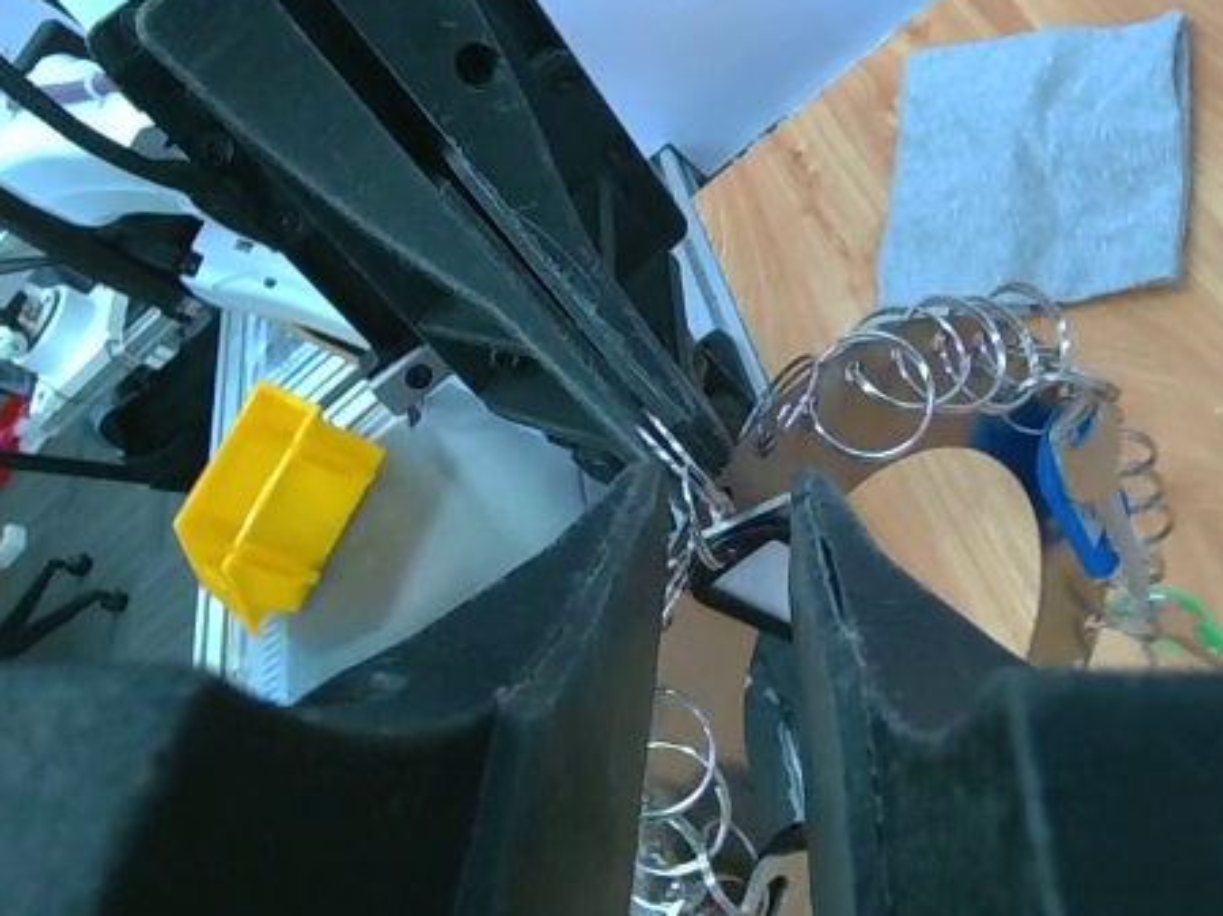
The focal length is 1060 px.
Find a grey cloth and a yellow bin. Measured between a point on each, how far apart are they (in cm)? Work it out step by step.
Grey cloth: at (1042, 156), depth: about 59.1 cm
Yellow bin: at (264, 517), depth: about 80.4 cm
Difference across the image: about 58.8 cm
Depth difference = 80.4 - 59.1 = 21.3 cm
Straight-line distance = sqrt(difference across the image^2 + depth difference^2) = sqrt(58.8^2 + 21.3^2) = 62.5 cm
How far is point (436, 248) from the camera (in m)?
0.177
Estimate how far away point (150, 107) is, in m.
0.186
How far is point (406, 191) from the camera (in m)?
0.178
